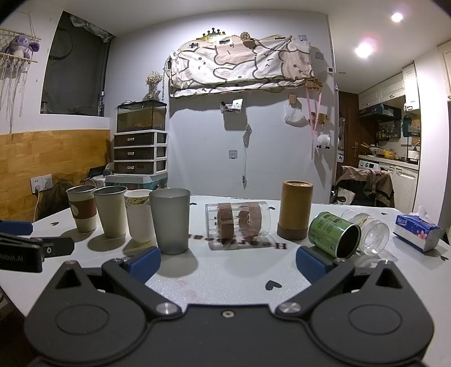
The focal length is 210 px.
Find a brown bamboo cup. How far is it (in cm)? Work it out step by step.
Pixel: (296, 213)
Endpoints: (279, 209), (310, 212)
Size in pixels = sqrt((310 - 279)^2 + (212 - 209)^2) = 31 px
Actual size: about 6.5 cm
Depth = focal length * actual size / size in pixels = 210 * 6.5 / 31 = 44.0 cm
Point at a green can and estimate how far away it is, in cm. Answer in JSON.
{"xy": [333, 234], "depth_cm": 32.2}
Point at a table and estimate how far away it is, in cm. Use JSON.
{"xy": [242, 282], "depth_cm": 28.9}
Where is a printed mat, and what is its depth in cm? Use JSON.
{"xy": [248, 244], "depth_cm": 40.8}
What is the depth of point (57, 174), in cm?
95.5
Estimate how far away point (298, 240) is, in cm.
42.4
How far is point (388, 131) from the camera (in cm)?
240.2
